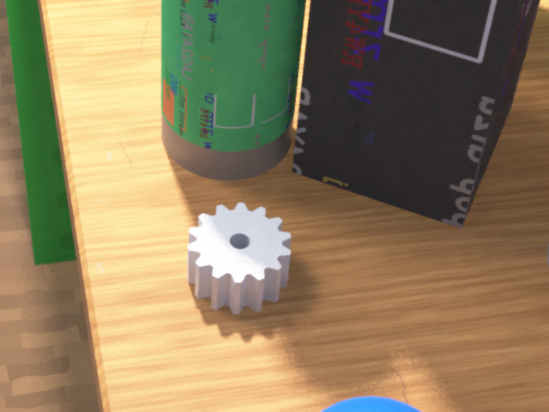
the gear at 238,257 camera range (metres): 0.43
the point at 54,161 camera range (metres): 1.15
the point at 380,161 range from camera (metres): 0.46
